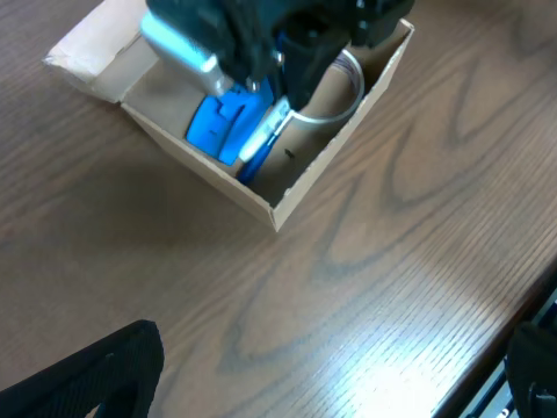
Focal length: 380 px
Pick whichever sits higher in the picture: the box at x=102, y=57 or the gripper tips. The box at x=102, y=57.
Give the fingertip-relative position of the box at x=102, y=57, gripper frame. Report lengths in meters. Left by 0.224 metres, up by 0.045 metres, forward by 0.323 metres.
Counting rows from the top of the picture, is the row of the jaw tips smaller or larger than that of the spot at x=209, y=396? Smaller.
